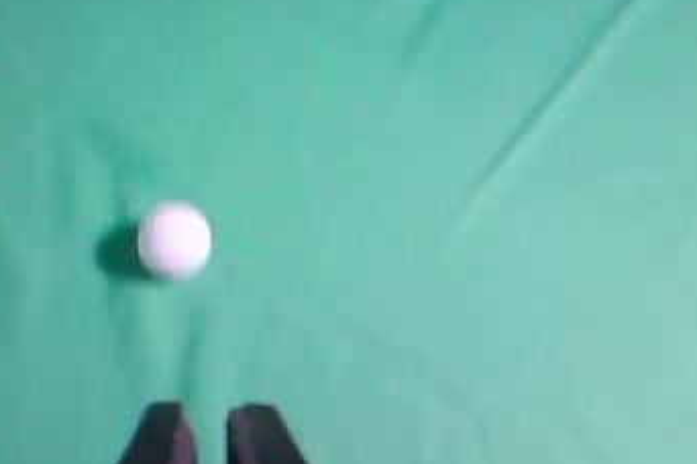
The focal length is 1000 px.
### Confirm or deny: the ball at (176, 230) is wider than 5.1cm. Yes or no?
No.

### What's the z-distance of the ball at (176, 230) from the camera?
53.8cm.

